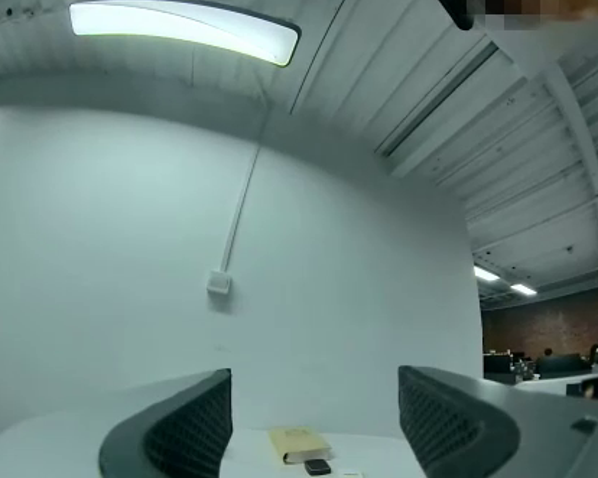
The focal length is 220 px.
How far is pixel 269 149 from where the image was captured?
130.1cm

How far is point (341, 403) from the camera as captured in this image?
0.84 m

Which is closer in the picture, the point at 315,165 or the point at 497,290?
the point at 315,165

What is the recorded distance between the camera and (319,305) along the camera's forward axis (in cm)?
101.0

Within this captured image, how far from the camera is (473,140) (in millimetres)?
1353

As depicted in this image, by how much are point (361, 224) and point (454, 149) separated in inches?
43.40

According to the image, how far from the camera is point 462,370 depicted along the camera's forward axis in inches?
44.16

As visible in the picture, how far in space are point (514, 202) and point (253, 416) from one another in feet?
9.76

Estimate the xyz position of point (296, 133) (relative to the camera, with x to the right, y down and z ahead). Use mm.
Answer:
(-23, -726, 1441)

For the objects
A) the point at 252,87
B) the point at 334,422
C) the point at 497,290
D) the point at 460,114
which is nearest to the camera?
the point at 334,422

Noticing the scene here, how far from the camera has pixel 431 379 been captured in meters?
0.06

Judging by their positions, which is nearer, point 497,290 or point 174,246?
point 174,246

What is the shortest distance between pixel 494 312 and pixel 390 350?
6.02m

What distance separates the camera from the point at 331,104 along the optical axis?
141.3cm

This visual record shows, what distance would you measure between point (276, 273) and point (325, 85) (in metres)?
1.24

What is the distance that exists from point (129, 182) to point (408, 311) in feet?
5.50

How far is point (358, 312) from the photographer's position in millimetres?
1059

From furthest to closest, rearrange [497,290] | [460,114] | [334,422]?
1. [497,290]
2. [460,114]
3. [334,422]

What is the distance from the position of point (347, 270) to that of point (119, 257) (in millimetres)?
1092

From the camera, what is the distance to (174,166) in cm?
105.9

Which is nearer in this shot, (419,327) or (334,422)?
(334,422)

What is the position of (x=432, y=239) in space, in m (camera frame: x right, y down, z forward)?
(1.028, -0.016, 1.502)

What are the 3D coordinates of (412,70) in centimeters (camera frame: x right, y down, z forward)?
(66.1, -105.9, 106.6)
